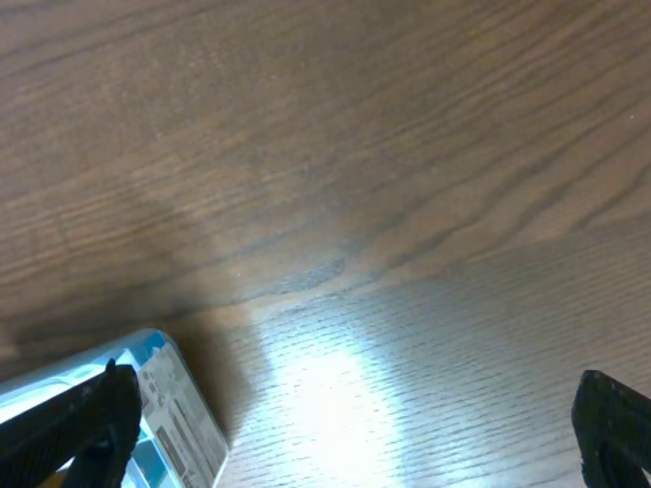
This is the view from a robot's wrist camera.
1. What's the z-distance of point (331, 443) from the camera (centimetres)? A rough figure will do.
roughly 30 cm
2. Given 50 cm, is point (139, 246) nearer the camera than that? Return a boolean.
true
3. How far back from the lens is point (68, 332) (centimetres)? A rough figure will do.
roughly 31 cm
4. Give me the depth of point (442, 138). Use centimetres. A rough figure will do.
roughly 25 cm
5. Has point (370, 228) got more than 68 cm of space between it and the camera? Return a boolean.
false
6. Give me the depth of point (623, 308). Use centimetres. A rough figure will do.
roughly 26 cm
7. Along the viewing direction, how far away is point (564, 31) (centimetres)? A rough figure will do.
roughly 23 cm
